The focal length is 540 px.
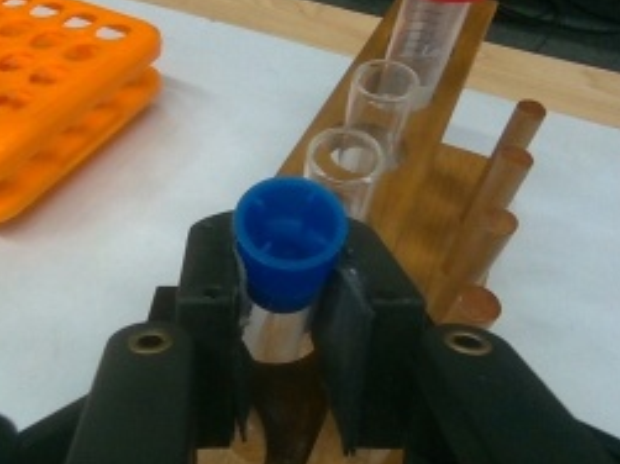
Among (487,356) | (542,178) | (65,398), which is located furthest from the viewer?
(542,178)

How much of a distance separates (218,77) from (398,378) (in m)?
0.27

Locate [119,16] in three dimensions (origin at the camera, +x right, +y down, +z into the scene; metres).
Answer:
(-0.096, -0.109, 0.258)

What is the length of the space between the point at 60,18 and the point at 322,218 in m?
0.24

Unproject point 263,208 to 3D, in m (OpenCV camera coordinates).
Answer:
(-0.008, -0.004, 0.085)

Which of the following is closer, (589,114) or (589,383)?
(589,383)

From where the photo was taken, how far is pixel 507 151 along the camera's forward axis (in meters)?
0.17

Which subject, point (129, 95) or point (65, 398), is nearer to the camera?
point (65, 398)

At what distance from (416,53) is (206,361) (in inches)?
4.19

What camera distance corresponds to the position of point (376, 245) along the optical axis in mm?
92

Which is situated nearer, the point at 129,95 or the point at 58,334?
the point at 58,334

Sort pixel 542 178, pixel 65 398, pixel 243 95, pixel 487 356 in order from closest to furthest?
pixel 487 356, pixel 65 398, pixel 542 178, pixel 243 95

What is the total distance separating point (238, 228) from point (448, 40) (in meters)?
0.09

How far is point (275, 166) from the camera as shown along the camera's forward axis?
0.27m

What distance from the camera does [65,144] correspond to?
0.754 ft

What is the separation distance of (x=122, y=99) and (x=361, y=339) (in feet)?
0.72

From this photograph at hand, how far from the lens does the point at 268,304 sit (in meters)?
0.09

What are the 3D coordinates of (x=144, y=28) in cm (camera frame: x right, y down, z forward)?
(-8.1, -10.0, 25.2)

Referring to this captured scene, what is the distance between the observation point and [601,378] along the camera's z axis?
208 mm

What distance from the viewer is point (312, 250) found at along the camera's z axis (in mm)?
88

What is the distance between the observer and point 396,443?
0.08 metres

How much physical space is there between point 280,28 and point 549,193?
0.23m

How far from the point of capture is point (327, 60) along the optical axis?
0.34 metres
